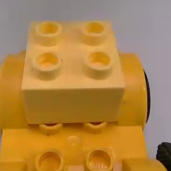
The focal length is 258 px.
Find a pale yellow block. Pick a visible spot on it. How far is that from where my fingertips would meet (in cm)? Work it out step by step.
Where the fingertips would meet: at (78, 158), depth ≈ 9.5 cm
Pale yellow block: at (74, 104), depth ≈ 8.5 cm
Ahead = object depth - fingertip depth = 8.5 - 9.5 = -1.0 cm
Right of the fingertips ≈ -0.1 cm
Down from the fingertips ≈ -2.2 cm
Distance = √(ahead² + right² + down²) = √((-1.0)² + (-0.1)² + (-2.2)²) = 2.4 cm
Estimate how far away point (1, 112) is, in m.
0.09
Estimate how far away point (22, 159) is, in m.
0.08
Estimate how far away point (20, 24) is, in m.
0.17
